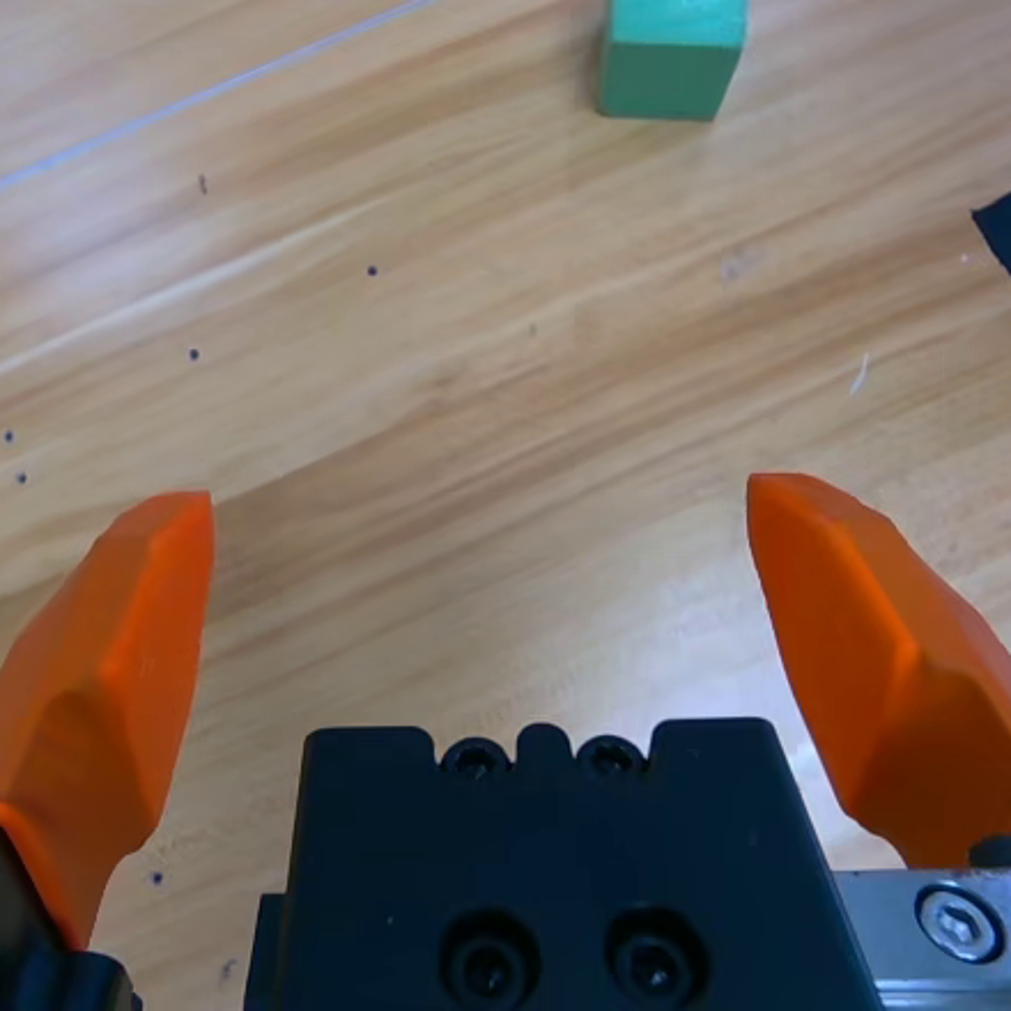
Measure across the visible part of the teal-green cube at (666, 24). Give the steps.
Physical size ≈ 4.1 cm
Edges: (607, 21), (745, 29)
Size in pixels = √((745 - 607)² + (29 - 21)²) = 138 px
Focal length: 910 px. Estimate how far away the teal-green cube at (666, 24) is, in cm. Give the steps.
Distance = focal length · physical size / size in pixels = 910 · 4.1 / 138 = 27.0 cm
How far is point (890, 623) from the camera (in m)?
0.099
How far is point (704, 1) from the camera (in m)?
0.274
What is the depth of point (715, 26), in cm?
27.2
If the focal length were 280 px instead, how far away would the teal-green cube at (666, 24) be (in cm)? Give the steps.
Distance = focal length · physical size / size in pixels = 280 · 4.1 / 138 = 8.3 cm
